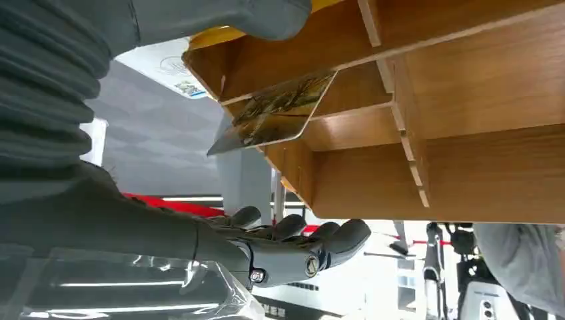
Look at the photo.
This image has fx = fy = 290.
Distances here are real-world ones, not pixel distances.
Straight-line distance, the point at column 298, row 294 to the point at column 322, row 278: 0.6 metres.
Straight-line distance, the point at column 338, row 303 to the point at column 243, row 163: 4.5 metres.
Straight-line distance, the point at column 513, row 305 to the point at column 467, row 250: 0.3 metres.
The picture puts the point at column 513, row 305 at a depth of 1.4 metres.
Seen from the camera, of the point at column 243, row 163 and the point at column 322, row 278 the further one is the point at column 322, row 278.
Seen from the camera, of the point at column 467, row 250 and the point at column 338, row 303 the further one is the point at column 338, row 303.
In camera coordinates, the point at column 298, row 294 has a depth of 5.3 metres.
